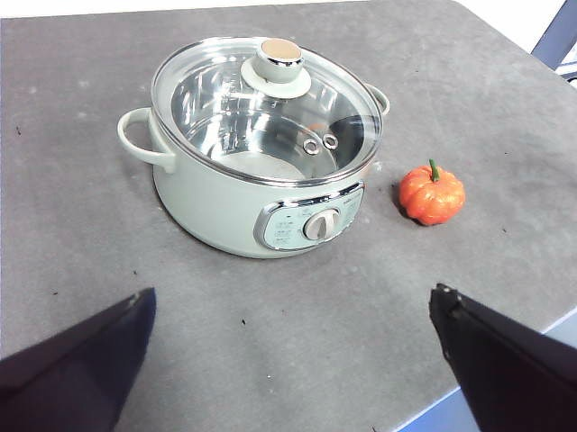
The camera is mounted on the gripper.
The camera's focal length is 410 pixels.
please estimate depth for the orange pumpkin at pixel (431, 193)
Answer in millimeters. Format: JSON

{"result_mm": 520}

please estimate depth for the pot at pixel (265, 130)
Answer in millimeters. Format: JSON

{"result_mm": 532}

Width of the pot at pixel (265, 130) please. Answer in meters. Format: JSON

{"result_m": 0.233}

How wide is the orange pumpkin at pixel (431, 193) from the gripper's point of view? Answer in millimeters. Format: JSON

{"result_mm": 78}

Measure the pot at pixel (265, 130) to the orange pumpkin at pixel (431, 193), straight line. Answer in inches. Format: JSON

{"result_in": 9.0}

